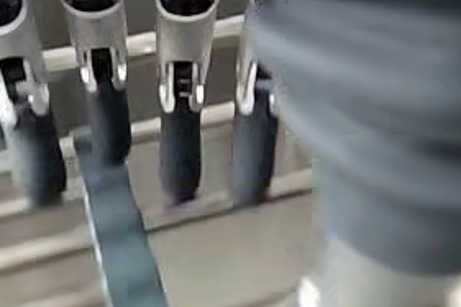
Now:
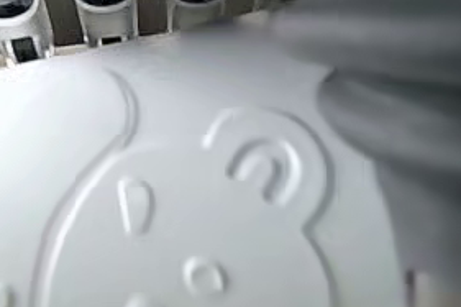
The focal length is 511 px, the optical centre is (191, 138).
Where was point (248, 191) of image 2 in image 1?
out of view
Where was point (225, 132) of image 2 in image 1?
out of view
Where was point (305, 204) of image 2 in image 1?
out of view
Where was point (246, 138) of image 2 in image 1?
out of view
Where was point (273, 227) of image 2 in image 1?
out of view
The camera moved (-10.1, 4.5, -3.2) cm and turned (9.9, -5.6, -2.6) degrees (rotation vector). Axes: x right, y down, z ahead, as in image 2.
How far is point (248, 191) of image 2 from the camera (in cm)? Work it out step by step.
Same point in image 1: out of view, so can't triangulate
Depth by eye ≈ 7.8 cm
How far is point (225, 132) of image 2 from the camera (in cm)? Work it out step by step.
Same point in image 1: out of view, so can't triangulate
Depth by eye ≈ 8.1 cm
